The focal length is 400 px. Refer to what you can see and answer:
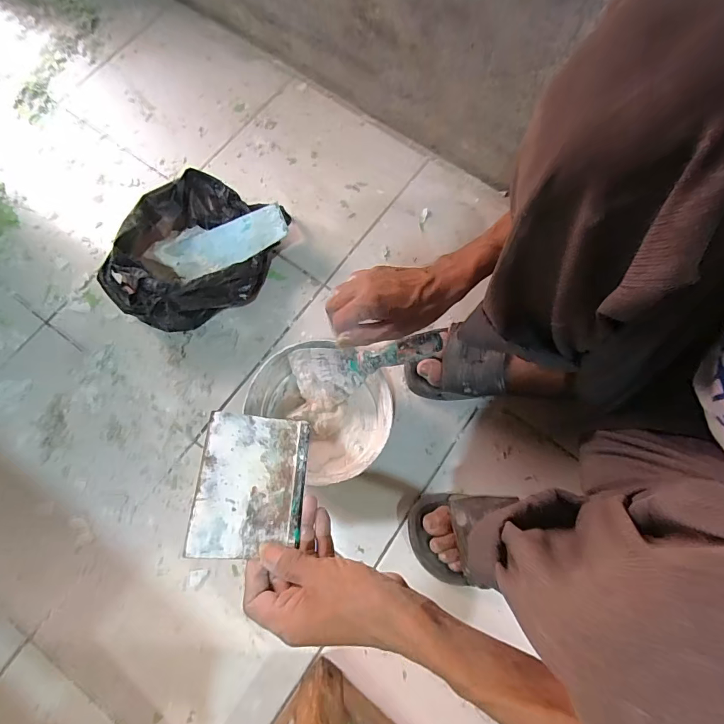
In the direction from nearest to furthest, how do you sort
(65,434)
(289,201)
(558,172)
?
(558,172)
(65,434)
(289,201)

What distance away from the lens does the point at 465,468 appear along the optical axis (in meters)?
0.568

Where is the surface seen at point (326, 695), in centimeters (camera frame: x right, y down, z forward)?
(-3.8, 35.6, 42.5)

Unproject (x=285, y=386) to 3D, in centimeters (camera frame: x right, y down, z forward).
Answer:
(-11.2, 3.6, 58.4)

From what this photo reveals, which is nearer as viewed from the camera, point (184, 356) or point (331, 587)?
point (331, 587)

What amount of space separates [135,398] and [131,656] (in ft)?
1.071

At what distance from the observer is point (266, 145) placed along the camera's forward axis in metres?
0.700

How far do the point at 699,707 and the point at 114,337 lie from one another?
688 millimetres

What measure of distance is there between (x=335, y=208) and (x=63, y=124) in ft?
1.722

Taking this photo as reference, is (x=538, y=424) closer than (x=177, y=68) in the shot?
Yes

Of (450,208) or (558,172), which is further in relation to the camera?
(450,208)

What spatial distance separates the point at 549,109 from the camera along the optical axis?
19.7cm

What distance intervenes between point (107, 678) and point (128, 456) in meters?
0.268

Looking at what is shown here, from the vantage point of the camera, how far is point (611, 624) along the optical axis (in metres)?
0.140

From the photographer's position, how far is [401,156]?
69.1 cm

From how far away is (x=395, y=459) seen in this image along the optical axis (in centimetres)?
56.2

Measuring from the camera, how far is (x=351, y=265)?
65.2cm

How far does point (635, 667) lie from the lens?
0.424 feet

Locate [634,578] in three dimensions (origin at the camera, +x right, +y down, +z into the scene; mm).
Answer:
(100, 79, 146)

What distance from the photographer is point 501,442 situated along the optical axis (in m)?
0.575

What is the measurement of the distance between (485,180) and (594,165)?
547 millimetres

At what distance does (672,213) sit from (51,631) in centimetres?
73.8

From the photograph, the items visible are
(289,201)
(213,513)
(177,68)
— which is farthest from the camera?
(177,68)
